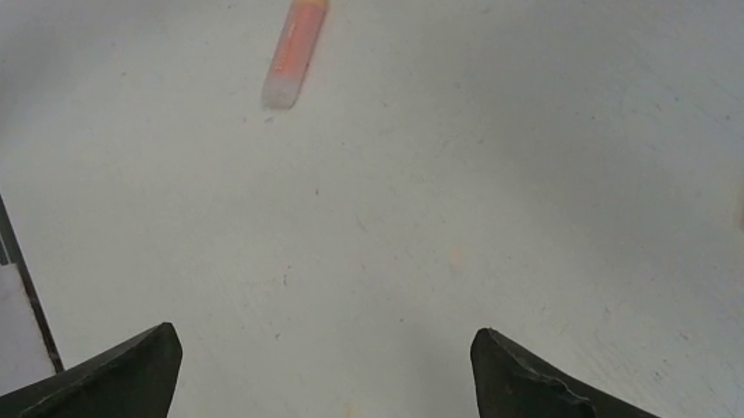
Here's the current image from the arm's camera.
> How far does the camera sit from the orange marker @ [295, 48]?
14.0 in
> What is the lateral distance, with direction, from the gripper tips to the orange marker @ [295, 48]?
1.1 in left
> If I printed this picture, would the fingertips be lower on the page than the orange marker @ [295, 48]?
yes
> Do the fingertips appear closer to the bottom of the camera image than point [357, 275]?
yes
